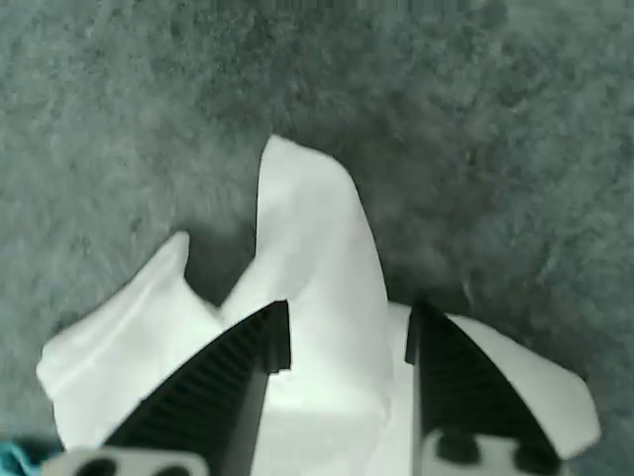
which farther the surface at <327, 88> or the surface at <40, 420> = The surface at <40, 420>.
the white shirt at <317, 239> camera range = 18.3 cm.
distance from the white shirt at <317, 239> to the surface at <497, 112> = 8.3 cm.
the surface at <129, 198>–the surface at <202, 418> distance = 13.0 cm.
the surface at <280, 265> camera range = 18.6 cm.
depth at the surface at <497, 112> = 16.6 cm.
